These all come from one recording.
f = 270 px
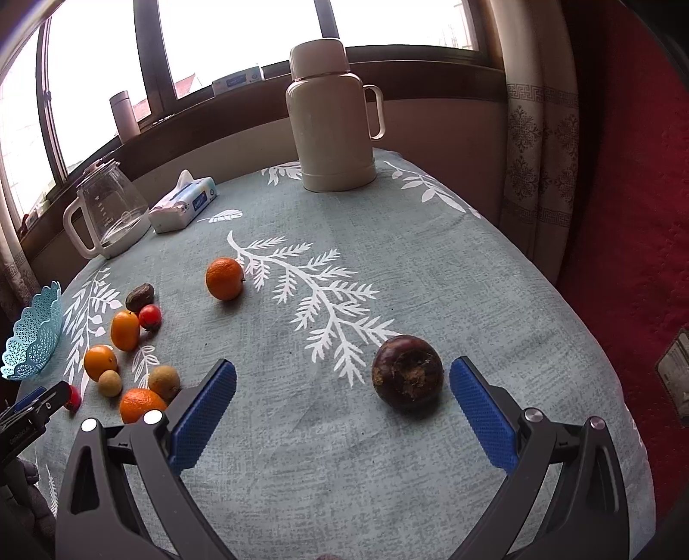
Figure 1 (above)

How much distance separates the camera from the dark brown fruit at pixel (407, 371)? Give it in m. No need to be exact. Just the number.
0.13
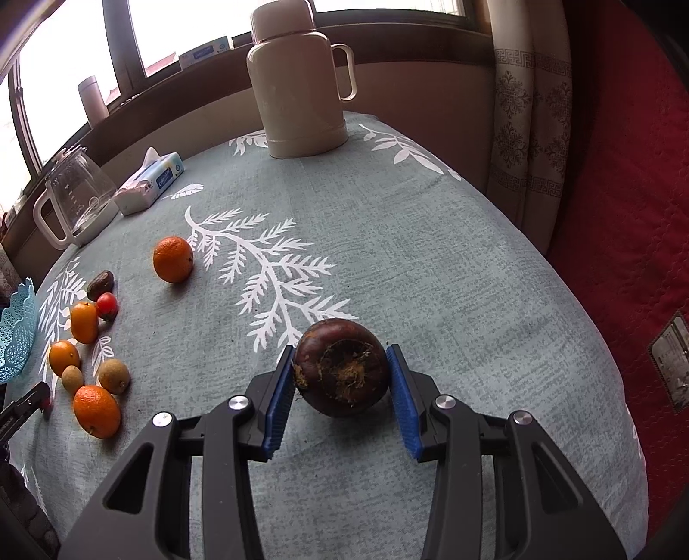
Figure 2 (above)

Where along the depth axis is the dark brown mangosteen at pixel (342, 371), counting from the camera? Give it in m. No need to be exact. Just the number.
0.10
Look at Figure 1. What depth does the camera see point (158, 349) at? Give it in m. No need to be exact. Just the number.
0.20
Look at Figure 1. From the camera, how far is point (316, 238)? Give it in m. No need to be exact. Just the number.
0.29
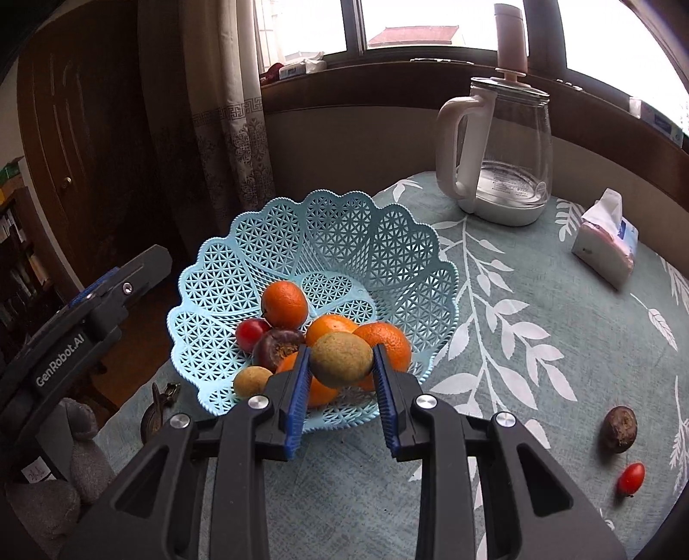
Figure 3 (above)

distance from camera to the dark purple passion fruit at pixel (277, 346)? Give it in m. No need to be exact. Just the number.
0.17
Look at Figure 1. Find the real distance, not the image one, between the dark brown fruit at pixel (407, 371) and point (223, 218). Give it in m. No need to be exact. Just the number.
0.36
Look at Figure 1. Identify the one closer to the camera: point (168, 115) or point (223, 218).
point (223, 218)
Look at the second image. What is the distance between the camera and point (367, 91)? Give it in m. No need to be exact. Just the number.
0.53
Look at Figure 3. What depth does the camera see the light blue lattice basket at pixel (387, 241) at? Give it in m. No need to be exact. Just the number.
0.23
